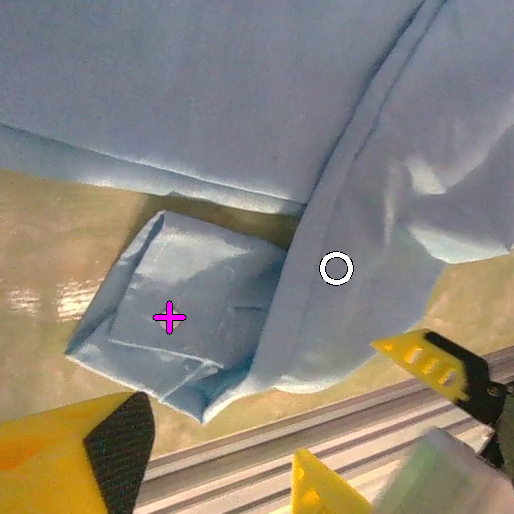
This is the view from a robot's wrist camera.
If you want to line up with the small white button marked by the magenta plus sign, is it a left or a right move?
left
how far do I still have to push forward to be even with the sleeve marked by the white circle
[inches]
5.9 inches
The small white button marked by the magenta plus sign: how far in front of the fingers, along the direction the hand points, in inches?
4.7 inches
